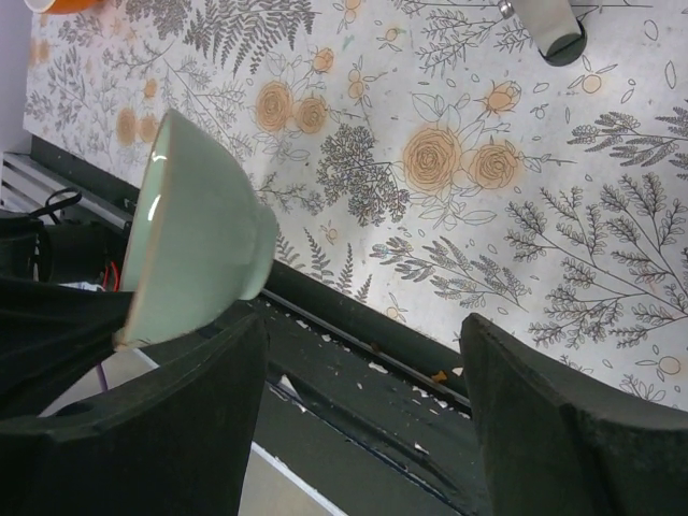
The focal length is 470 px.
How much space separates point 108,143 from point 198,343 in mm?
253

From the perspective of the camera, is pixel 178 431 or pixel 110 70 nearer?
pixel 178 431

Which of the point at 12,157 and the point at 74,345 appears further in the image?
the point at 12,157

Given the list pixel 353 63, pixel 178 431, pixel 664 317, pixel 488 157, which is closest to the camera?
pixel 178 431

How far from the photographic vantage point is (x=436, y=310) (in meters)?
0.29

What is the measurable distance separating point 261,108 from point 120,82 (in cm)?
21.7

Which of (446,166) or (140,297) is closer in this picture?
(140,297)

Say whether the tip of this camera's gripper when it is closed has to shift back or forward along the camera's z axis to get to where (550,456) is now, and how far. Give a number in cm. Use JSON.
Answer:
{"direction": "back", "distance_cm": 7.5}

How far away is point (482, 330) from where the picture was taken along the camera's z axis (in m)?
0.12

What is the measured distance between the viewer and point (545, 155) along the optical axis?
0.25 metres

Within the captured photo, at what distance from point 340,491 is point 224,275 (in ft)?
0.71

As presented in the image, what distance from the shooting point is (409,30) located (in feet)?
0.97

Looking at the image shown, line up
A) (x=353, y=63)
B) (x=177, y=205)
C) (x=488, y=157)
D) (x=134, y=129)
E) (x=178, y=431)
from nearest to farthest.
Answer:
(x=178, y=431), (x=177, y=205), (x=488, y=157), (x=353, y=63), (x=134, y=129)

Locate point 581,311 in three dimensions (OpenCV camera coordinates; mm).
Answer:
(128, 29, 243)

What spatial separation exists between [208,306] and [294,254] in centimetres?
15.4

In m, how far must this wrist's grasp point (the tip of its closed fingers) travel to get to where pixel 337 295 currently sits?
0.20

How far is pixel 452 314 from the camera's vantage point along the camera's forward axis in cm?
28.8

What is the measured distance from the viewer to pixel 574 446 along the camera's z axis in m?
0.07

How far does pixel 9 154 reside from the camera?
690mm

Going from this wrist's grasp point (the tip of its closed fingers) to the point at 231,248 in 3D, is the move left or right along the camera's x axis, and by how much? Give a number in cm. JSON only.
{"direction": "left", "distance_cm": 5.6}

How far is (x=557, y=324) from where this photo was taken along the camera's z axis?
0.823 ft

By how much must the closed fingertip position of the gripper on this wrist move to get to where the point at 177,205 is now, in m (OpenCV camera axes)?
(-0.072, -0.041, 0.038)

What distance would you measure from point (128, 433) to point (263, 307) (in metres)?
0.32

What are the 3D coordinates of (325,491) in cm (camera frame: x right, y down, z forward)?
(-1.4, 17.9, 35.3)

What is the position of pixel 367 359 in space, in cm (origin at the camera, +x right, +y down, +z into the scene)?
(1.7, 7.2, 32.9)

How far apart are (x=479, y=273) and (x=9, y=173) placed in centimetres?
70.9

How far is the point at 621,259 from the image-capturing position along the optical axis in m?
0.23
